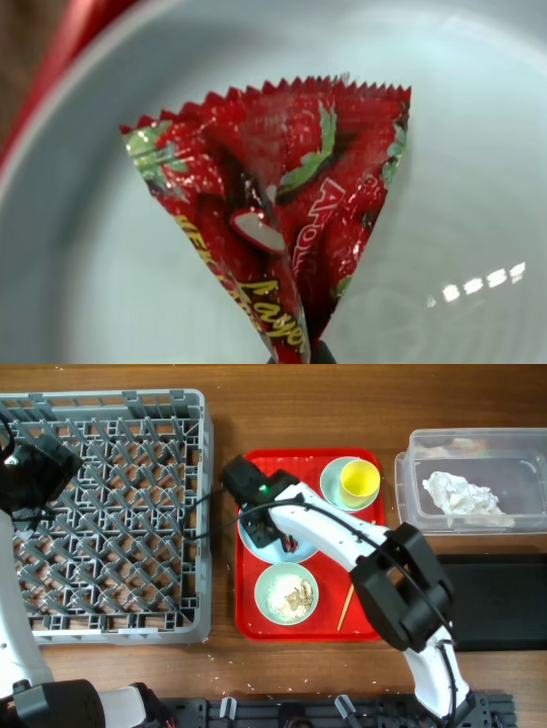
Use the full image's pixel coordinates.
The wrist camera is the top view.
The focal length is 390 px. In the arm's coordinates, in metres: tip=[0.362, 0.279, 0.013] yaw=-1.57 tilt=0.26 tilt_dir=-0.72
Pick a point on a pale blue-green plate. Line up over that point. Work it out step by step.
Pale blue-green plate: pixel (523, 179)
Going straight down, the gripper lands at: (291, 325)
Offset right in the image ≈ 0.065 m
Offset up in the image ≈ 0.041 m
Image right, in the arm's axes = (cos(yaw), sin(yaw)) = (cos(-1.57), sin(-1.57)) = (0.001, -1.000)
Image up, in the arm's axes = (-sin(yaw), cos(yaw)) = (1.000, 0.001)
Move = offset right × image right + offset up × image up = 0.065 × (0.001, -1.000) + 0.041 × (1.000, 0.001) = (0.041, -0.065) m
New position = tip + move = (0.362, 0.279) + (0.041, -0.065) = (0.403, 0.214) m
Length of the move = √(0.041² + (-0.065)²) = 0.077 m
Lined up to begin with (within 0.02 m)? 0.077 ≥ 0.02, so no
